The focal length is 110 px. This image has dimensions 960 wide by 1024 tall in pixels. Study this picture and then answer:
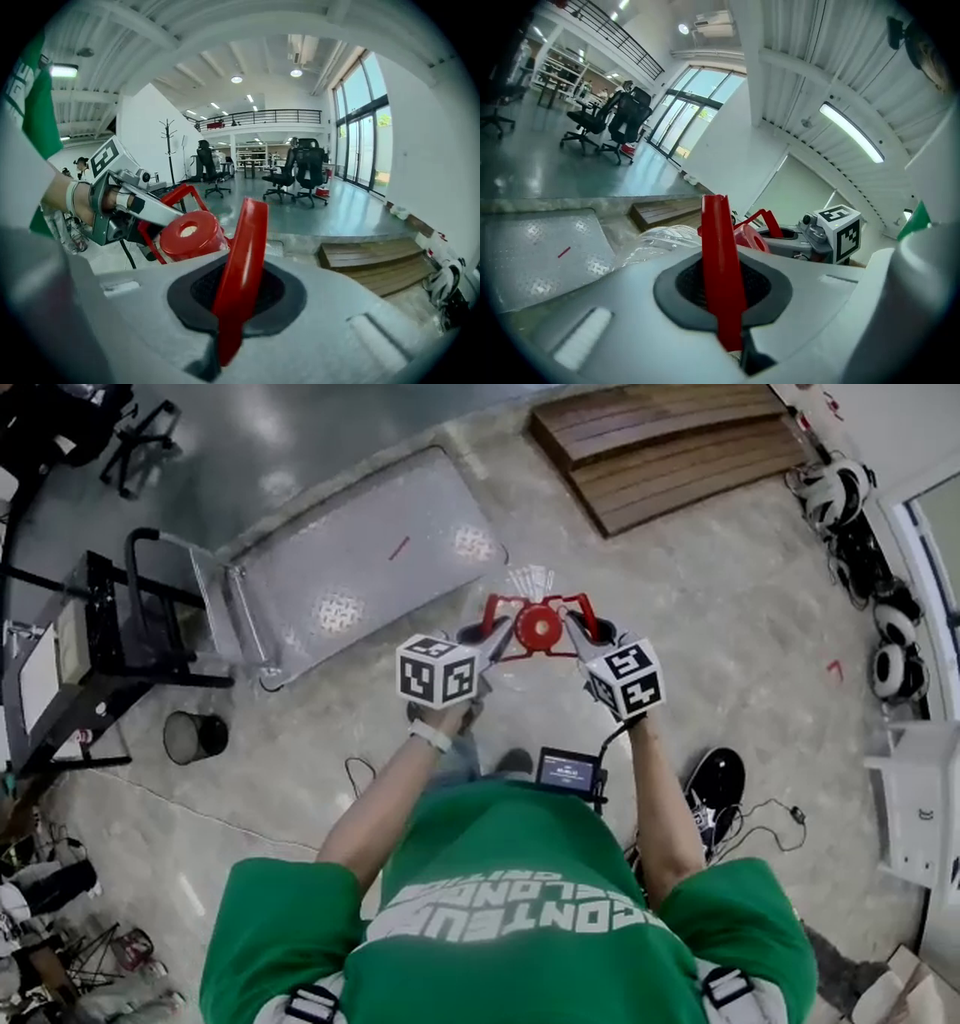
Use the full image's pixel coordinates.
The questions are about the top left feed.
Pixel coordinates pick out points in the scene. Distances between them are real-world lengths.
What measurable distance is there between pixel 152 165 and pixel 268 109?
6430 millimetres

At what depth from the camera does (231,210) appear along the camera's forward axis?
1820mm

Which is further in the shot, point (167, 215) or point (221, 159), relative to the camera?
point (221, 159)

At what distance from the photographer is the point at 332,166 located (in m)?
1.994

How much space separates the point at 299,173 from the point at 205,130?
22.723ft

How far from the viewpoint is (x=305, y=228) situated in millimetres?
1265

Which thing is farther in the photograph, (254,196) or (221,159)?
(221,159)

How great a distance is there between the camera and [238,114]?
6.082 meters

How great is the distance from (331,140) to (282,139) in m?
2.864

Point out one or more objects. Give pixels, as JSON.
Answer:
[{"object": "cap", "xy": [188, 233]}, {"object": "handle", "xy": [241, 259]}]

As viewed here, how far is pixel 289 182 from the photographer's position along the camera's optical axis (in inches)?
79.07

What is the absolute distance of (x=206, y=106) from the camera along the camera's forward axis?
605.0 centimetres

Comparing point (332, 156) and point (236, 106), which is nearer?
point (332, 156)

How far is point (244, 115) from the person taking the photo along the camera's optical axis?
6030 mm

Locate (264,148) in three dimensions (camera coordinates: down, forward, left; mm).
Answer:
(-2842, 6621, -1369)

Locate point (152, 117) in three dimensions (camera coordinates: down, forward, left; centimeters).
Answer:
(-211.7, 227.1, 246.4)

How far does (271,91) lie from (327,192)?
252.75 inches

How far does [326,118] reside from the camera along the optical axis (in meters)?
4.391
